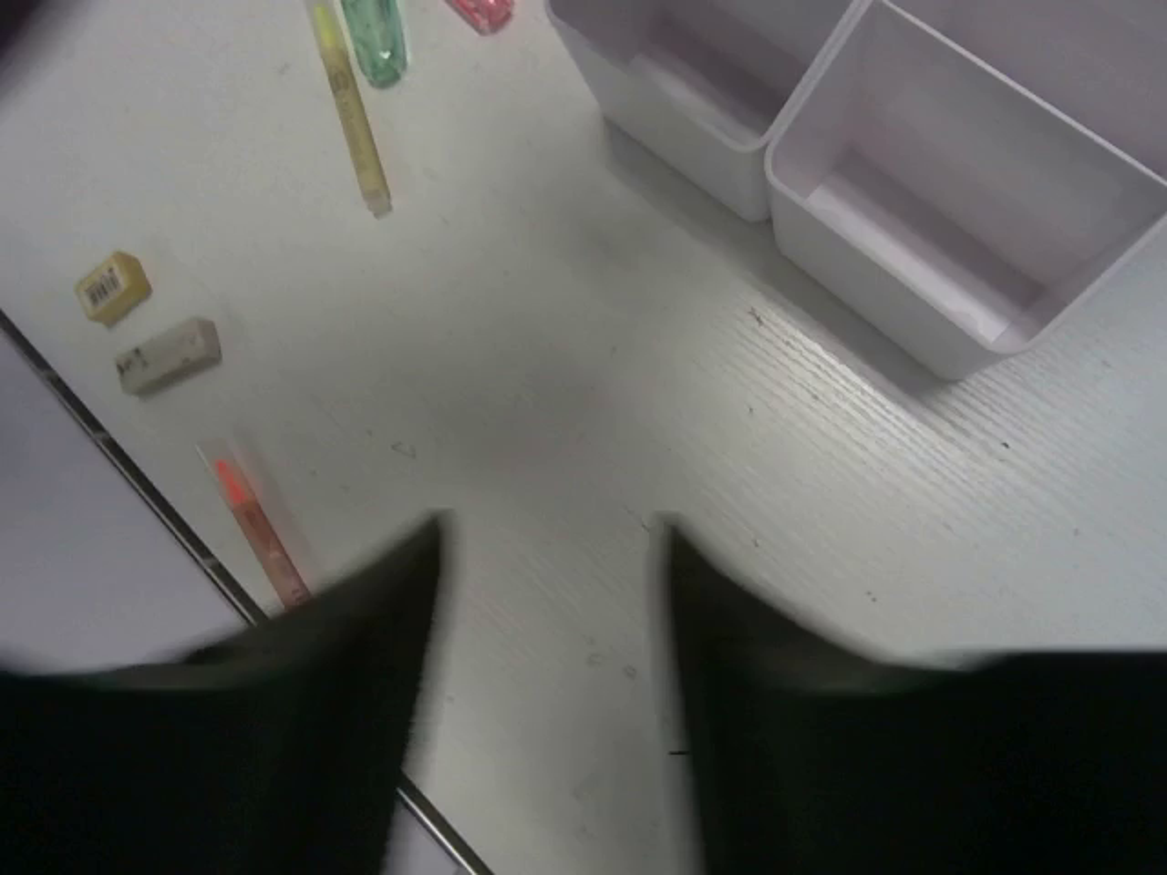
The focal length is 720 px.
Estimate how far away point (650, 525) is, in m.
0.290
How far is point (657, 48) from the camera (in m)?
0.294
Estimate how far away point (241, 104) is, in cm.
35.6
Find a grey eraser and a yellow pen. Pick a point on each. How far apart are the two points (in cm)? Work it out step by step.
Grey eraser: at (179, 350), depth ≈ 34.6 cm
Yellow pen: at (330, 41), depth ≈ 33.5 cm
Difference in the image plane ≈ 16.5 cm
Depth difference = 34.6 - 33.5 = 1.1 cm
Straight-line distance = sqrt(difference in the image plane^2 + depth difference^2) = sqrt(16.5^2 + 1.1^2) = 16.5 cm
